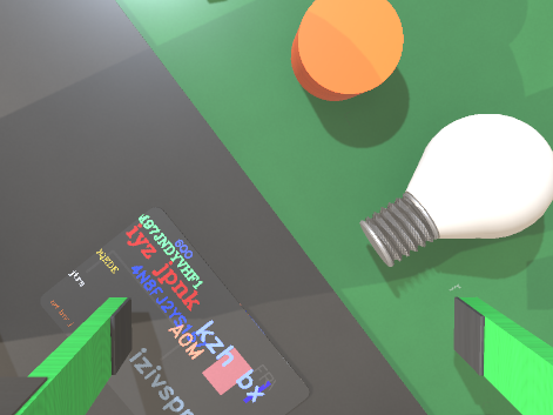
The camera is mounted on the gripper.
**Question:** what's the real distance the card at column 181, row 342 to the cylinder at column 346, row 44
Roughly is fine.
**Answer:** 11 cm.

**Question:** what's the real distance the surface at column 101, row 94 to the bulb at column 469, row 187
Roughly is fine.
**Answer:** 12 cm.

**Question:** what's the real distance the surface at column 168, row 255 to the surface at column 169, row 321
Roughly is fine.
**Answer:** 2 cm.

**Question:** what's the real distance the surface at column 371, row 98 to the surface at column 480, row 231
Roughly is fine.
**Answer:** 5 cm.

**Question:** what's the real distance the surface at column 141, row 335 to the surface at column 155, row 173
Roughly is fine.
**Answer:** 6 cm.

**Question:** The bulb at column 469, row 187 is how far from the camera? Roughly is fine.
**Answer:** 13 cm.

